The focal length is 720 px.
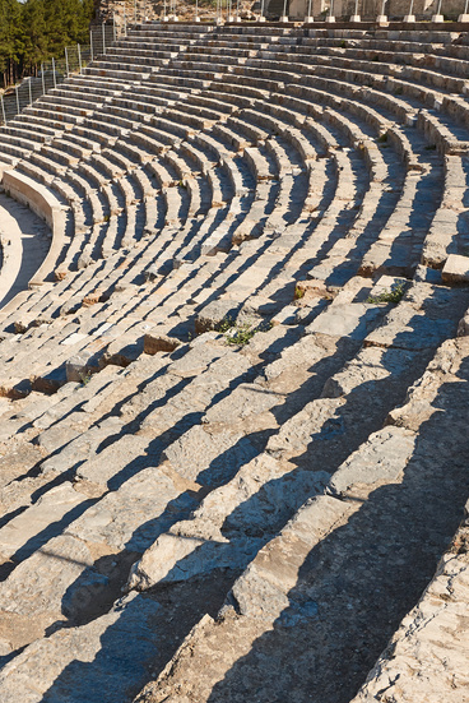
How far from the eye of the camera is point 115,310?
9.63m

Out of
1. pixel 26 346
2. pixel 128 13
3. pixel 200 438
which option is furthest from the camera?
pixel 128 13

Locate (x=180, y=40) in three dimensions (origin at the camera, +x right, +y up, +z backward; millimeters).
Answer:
(-2130, 11737, -28190)

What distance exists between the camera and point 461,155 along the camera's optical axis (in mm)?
11321

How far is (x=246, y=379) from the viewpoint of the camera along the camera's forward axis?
19.6 ft

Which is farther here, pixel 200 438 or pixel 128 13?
pixel 128 13

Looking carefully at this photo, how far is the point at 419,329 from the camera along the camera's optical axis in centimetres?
589

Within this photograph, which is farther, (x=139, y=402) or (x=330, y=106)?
(x=330, y=106)

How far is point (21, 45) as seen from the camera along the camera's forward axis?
62292mm

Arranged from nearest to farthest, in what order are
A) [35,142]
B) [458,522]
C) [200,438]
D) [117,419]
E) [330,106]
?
[458,522]
[200,438]
[117,419]
[330,106]
[35,142]

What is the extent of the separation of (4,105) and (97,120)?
26.4ft

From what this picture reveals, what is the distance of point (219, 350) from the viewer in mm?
6695

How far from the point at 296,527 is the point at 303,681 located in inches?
34.9

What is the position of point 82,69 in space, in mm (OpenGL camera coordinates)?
(-6322, 11529, -30076)

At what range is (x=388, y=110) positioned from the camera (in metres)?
15.9

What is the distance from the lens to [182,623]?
3.18 m

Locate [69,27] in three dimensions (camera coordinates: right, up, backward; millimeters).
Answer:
(-14605, 28261, -64292)

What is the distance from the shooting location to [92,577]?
3.69 metres

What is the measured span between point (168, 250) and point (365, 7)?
595 inches

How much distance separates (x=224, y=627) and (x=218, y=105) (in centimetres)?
2000

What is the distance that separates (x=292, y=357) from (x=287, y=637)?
11.1 ft

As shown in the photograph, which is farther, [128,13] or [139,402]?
[128,13]

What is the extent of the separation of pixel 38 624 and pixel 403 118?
13.5 metres
